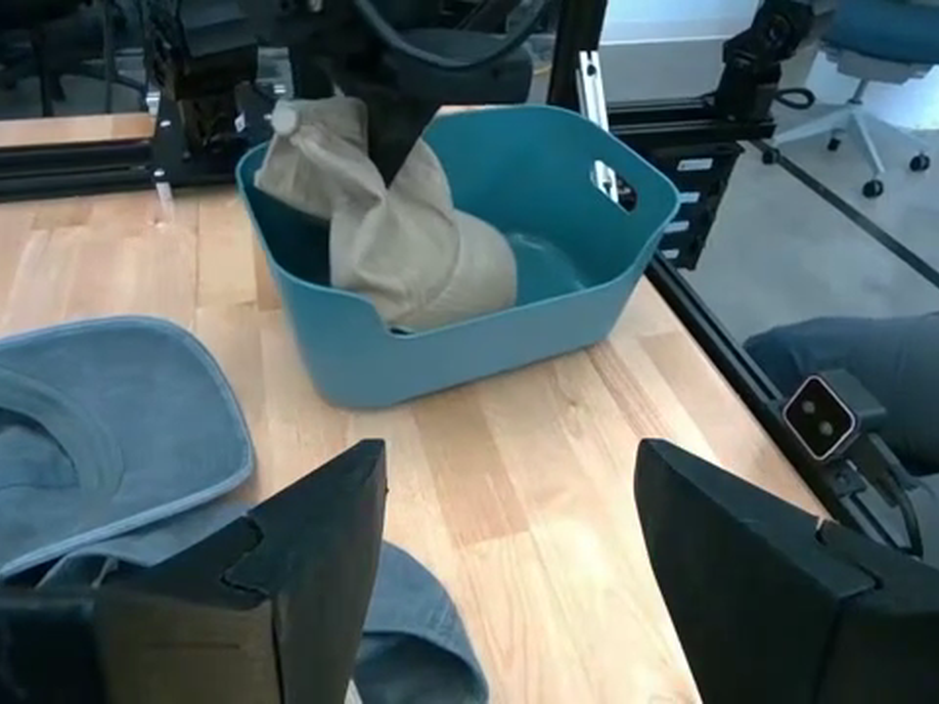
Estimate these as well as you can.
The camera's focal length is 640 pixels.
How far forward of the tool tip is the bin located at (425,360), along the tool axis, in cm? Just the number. 29
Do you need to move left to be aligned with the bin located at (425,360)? yes
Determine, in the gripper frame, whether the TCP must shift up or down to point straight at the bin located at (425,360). down
